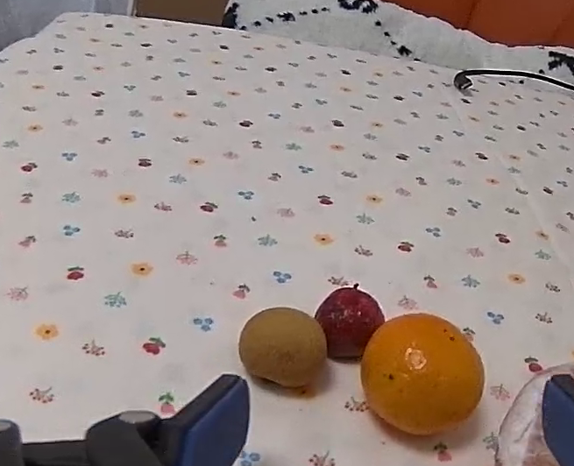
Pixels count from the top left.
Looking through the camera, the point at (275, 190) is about 307 millimeters away.
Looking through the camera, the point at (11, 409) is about 182 millimeters away.
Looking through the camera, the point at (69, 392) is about 193 millimeters away.
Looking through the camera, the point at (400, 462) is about 192 millimeters away.
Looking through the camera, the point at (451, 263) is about 282 millimeters away.
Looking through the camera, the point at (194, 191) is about 295 millimeters away.
